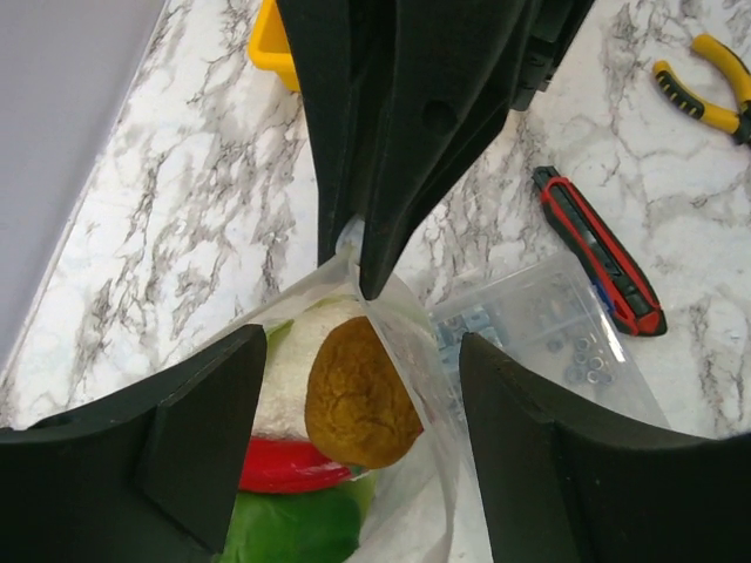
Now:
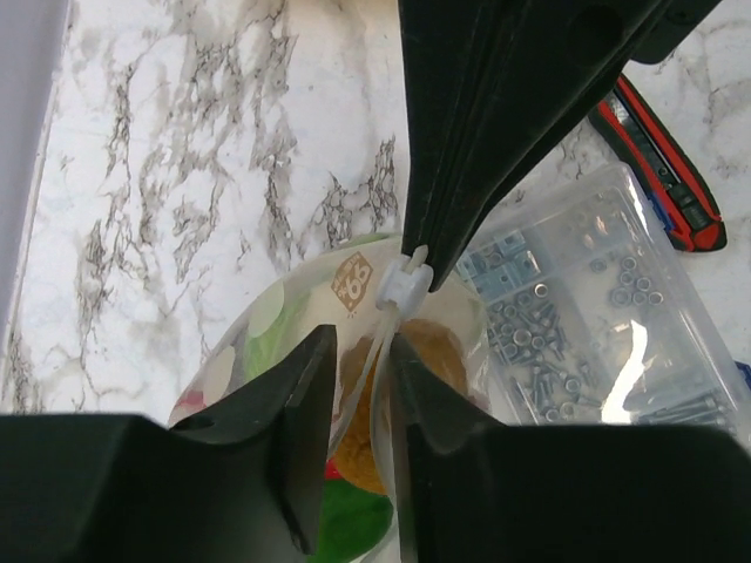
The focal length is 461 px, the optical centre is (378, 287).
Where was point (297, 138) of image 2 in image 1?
[296, 220]
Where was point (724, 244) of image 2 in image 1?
[665, 330]
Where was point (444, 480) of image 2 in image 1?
on the gripper
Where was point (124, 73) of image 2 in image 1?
[157, 159]
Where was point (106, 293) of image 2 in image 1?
[103, 345]
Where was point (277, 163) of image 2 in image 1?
[276, 239]
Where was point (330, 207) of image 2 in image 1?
hidden
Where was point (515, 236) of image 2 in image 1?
[481, 314]
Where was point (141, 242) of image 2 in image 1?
[145, 300]
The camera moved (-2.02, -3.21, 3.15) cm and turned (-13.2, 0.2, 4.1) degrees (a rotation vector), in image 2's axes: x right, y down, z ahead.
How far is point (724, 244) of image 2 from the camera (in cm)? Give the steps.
Match in image 1: (665, 330)
Lens distortion: small
With the camera's turn undone = (665, 330) rotated by (13.2, -0.2, -4.1) degrees = (664, 202)
Disparity in x = 664 - 724 = -60 px
Pixels from centre = 664 - 378 = 286 px
Depth = (focal length * move right - pixels from centre * move ahead) / disparity = (461 * (-2.02) - 286 * 3.15) / (-60) = (-931.22 - 900.9) / (-60) = -1832.12 / (-60) = 30.5 cm
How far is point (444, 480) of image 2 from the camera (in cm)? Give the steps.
Match in image 1: it moves with the camera, so can't triangulate
Depth by eye ~ 4.9 cm
